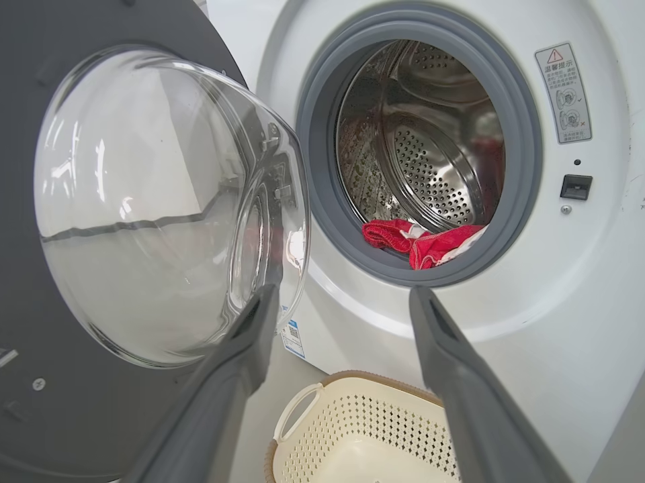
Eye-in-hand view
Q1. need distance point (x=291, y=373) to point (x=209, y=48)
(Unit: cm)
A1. 62.1 centimetres.

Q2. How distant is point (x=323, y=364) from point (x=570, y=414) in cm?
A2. 42.3 centimetres.

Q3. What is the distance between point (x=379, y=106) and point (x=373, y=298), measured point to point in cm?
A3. 40.9 centimetres.

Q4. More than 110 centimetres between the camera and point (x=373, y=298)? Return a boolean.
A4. False

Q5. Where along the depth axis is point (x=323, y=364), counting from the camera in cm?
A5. 66.6 centimetres.

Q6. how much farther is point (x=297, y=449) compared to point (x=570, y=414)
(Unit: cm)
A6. 12.5 centimetres.

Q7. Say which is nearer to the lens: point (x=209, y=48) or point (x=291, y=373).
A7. Point (x=209, y=48).

